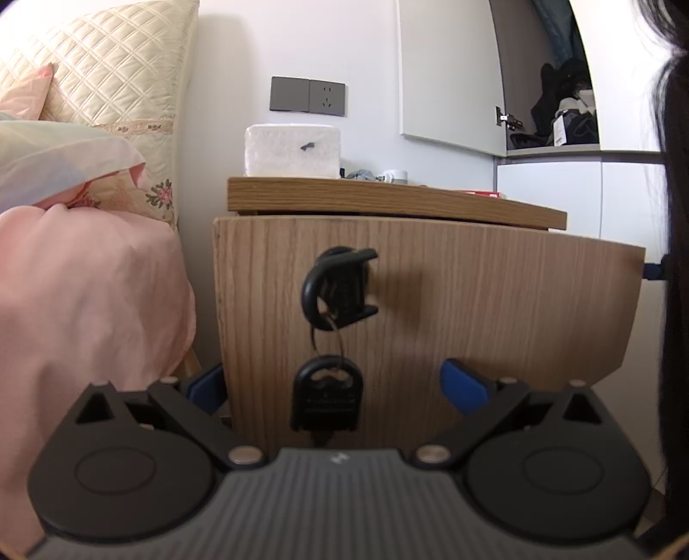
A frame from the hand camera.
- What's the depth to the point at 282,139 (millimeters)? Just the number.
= 268
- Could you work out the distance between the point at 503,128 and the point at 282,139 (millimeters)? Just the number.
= 807
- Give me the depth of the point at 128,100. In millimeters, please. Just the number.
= 396
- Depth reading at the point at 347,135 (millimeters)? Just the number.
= 683
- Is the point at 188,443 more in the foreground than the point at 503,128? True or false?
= True.
